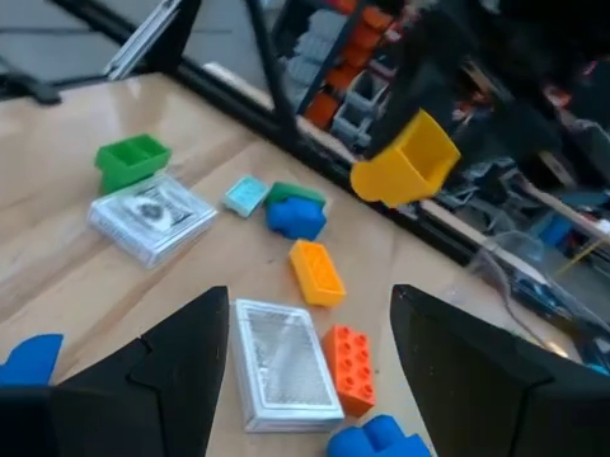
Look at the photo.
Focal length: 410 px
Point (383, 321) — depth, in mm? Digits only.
413
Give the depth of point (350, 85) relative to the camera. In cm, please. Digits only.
227.2
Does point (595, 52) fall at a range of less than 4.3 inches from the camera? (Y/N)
N
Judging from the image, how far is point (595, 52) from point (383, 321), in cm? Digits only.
27.7
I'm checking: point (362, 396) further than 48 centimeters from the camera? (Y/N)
N
